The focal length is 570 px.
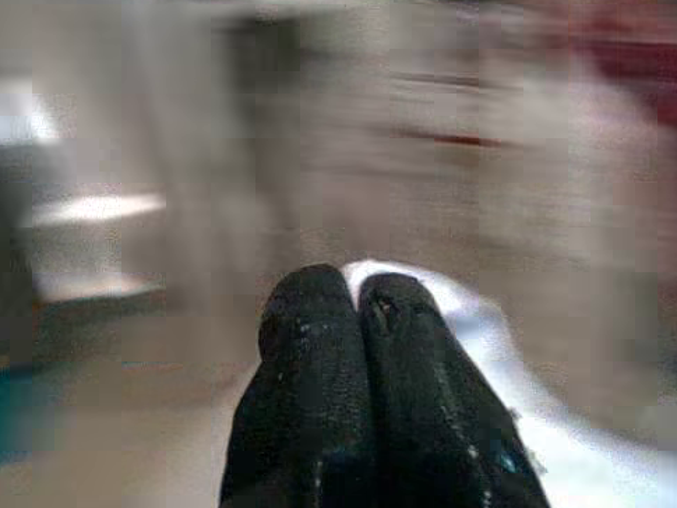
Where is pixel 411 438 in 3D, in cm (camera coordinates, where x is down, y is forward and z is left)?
(2.0, 6.2, -0.8)

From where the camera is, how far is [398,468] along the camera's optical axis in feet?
0.206

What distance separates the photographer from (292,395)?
64 mm

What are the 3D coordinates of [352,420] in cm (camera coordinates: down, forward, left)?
(1.8, 6.3, -0.1)

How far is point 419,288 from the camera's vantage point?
3.33 inches

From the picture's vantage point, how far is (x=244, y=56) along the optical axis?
905mm

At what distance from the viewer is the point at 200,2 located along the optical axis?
0.852m

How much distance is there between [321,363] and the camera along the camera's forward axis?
0.068 m

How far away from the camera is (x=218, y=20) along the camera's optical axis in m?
0.875

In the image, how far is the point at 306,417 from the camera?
0.203ft

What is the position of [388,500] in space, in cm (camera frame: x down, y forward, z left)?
(2.8, 6.5, -0.6)

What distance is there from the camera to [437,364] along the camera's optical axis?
0.219 ft
